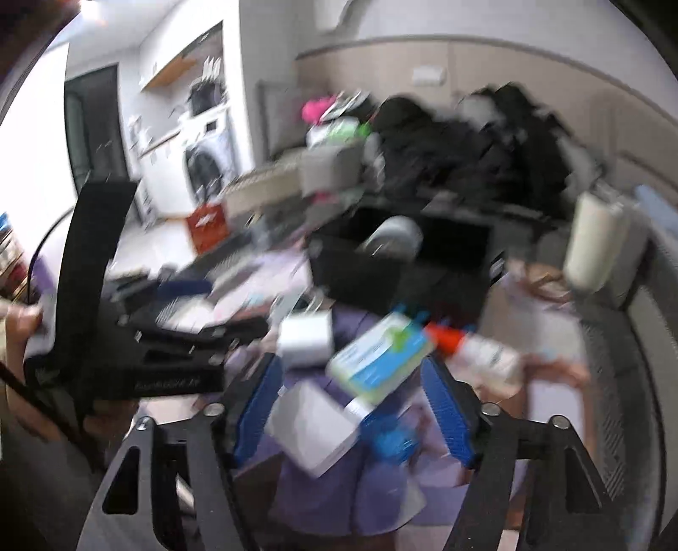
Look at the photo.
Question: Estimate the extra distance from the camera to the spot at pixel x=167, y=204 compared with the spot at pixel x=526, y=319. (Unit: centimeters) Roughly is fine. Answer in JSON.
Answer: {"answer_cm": 176}

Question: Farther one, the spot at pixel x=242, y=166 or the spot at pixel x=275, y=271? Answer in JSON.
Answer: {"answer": "spot at pixel x=242, y=166"}

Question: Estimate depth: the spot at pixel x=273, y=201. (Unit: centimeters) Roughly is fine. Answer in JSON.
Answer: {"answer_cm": 113}

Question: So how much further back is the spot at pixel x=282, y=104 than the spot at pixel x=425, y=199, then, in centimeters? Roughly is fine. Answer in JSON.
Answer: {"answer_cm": 58}

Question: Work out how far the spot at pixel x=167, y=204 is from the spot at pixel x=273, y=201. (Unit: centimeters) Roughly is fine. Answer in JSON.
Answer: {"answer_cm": 176}

